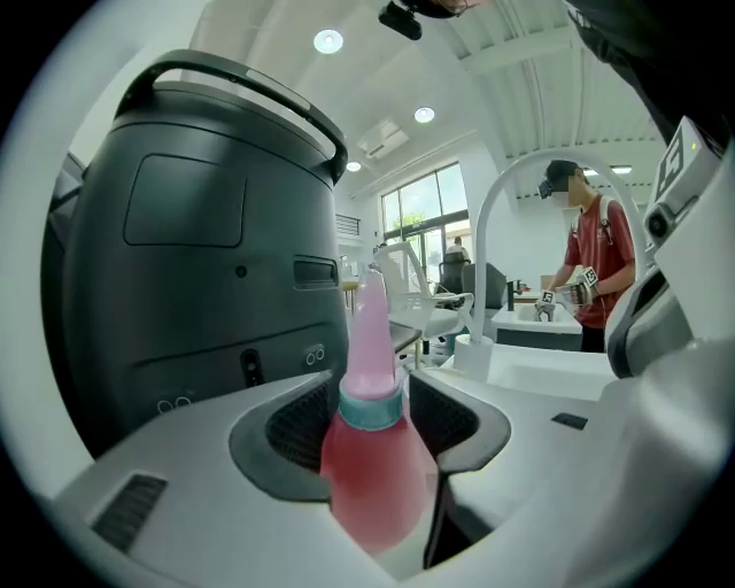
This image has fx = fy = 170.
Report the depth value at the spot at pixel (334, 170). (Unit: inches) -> 15.4 in.
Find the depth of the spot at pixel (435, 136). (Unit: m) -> 3.788 m.
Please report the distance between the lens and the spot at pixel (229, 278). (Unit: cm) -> 19.6 cm.
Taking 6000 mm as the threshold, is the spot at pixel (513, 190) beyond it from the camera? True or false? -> False.
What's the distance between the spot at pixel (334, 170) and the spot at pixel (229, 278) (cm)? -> 37.0 cm.
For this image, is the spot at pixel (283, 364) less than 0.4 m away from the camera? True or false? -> True.
